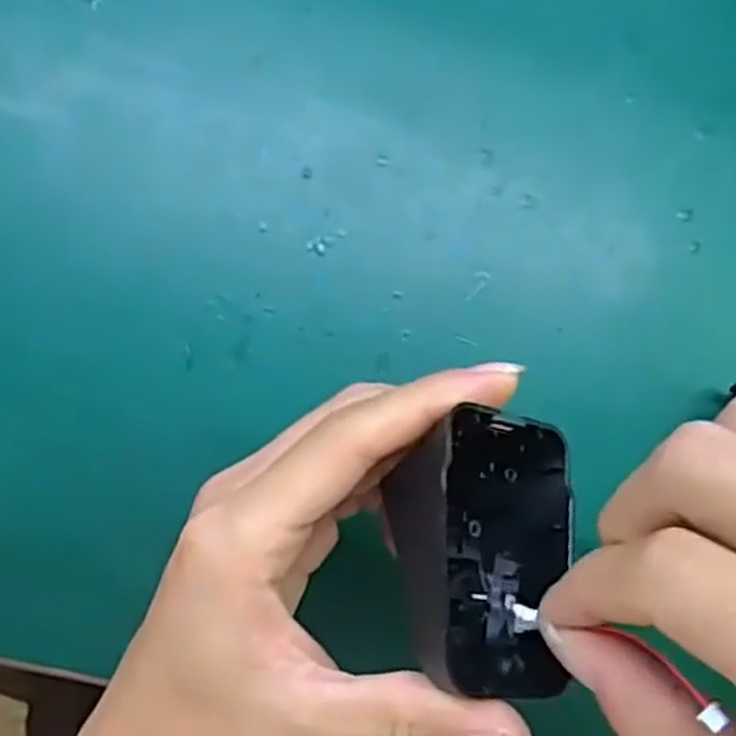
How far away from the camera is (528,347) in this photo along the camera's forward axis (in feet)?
0.971

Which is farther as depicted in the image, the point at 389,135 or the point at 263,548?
the point at 389,135

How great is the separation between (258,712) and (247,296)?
0.469 ft

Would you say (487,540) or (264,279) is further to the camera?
(264,279)

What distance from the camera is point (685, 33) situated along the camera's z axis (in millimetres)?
315

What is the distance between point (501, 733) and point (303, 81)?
0.222 metres

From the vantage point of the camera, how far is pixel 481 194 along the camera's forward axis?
301mm

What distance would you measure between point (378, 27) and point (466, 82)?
36 mm

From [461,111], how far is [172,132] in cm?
9.9

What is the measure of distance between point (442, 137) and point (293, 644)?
0.593 feet

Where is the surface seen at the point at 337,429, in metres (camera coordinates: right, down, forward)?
(-0.007, 0.016, 0.209)

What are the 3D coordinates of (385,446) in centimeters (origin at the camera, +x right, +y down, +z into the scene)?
(0.5, 2.0, 20.9)

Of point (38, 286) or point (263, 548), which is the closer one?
point (263, 548)

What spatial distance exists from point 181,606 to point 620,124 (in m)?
0.221

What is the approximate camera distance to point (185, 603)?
0.695 feet

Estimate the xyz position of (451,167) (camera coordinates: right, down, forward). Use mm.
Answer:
(30, -69, 302)

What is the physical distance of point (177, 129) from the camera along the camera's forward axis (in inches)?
11.99

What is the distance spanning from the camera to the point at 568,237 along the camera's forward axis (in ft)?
0.989

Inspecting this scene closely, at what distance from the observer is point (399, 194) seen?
11.88 inches

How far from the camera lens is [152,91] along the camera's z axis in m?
0.306

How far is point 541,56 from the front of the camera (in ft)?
1.005
